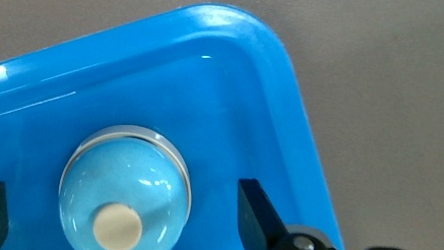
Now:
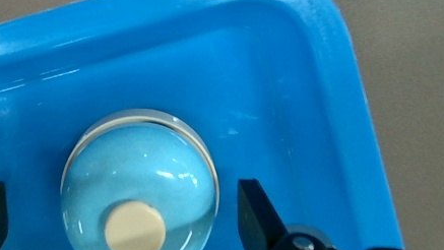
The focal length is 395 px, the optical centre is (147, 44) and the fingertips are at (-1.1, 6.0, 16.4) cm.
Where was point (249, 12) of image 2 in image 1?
[212, 45]
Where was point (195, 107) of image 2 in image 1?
[171, 122]
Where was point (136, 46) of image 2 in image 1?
[121, 72]
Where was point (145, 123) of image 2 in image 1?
[128, 138]
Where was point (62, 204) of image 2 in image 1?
[60, 205]
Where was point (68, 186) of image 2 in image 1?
[64, 191]
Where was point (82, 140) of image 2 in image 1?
[77, 152]
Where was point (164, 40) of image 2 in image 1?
[143, 66]
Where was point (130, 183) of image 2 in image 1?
[114, 189]
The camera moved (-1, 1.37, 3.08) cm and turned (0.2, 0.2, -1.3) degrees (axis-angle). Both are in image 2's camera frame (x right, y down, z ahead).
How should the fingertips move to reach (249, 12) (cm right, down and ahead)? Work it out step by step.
Match in image 1: (212, 45)
Lens distortion: small
Without the rotation = (212, 45) rotated by (-0.2, -0.2, 1.3) degrees = (211, 48)
Parallax in x = 211 - 249 = -38 px
Pixels from centre = 211 - 147 = 64 px
Depth = (focal length * move right - pixels from centre * move ahead) / parallax = (395 * (-1) - 64 * 3.08) / (-38) = (-395 - 197.12) / (-38) = -592.12 / (-38) = 15.6 cm
Right of the camera = (x - centre x) * depth / focal length = (249 - 147) * 15.6 / 395 = 4.0 cm
Down from the camera = (y - centre y) * depth / focal length = (12 - 44) * 15.6 / 395 = -1.3 cm
From the fingertips = (right, down, depth) - fingertips = (4.0, -1.3, 15.6) - (-1.1, 6.0, 16.4) = (5.1, -7.3, -0.8) cm
Between the fingers? no
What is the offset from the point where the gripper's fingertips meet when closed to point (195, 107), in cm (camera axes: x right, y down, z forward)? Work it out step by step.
Match in image 1: (171, 122)
Lens distortion: small
Without the rotation = (171, 122) rotated by (-0.2, -0.2, 1.3) degrees = (168, 124)
Parallax in x = 168 - 195 = -27 px
Pixels from centre = 168 - 147 = 21 px
Depth = (focal length * move right - pixels from centre * move ahead) / parallax = (395 * (-1) - 21 * 3.08) / (-27) = (-395 - 64.68) / (-27) = -459.68 / (-27) = 17.0 cm
Right of the camera = (x - centre x) * depth / focal length = (195 - 147) * 17.0 / 395 = 2.1 cm
Down from the camera = (y - centre y) * depth / focal length = (107 - 44) * 17.0 / 395 = 2.7 cm
From the fingertips = (right, down, depth) - fingertips = (2.1, 2.7, 17.0) - (-1.1, 6.0, 16.4) = (3.2, -3.3, 0.6) cm
Between the fingers? no
